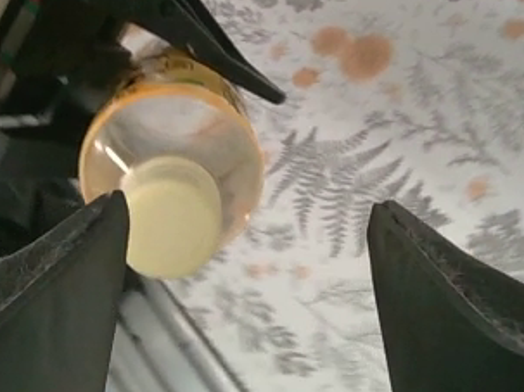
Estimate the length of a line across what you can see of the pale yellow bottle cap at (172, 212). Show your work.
Physical size ~ 3.5 cm
Edges: (167, 155), (178, 277)
Apparent size = sqrt((178 - 167)**2 + (277 - 155)**2) = 122 px
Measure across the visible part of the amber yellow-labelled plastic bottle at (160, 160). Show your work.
Physical size ~ 6.1 cm
Edges: (97, 113), (245, 224)
Apparent size = sqrt((245 - 97)**2 + (224 - 113)**2) = 185 px
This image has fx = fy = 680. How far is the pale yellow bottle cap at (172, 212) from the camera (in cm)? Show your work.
Distance from the camera = focal length * physical size / apparent size = 680 * 3.5 / 122 = 19.5 cm
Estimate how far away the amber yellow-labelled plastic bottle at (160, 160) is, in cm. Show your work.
Distance from the camera = focal length * physical size / apparent size = 680 * 6.1 / 185 = 22.4 cm
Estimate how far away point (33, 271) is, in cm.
9.7
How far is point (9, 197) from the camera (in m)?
0.529
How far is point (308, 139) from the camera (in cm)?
56.6
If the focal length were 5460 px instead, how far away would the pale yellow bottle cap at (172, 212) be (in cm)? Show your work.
Distance from the camera = focal length * physical size / apparent size = 5460 * 3.5 / 122 = 156.6 cm
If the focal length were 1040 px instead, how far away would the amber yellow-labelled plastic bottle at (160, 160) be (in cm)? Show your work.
Distance from the camera = focal length * physical size / apparent size = 1040 * 6.1 / 185 = 34.3 cm
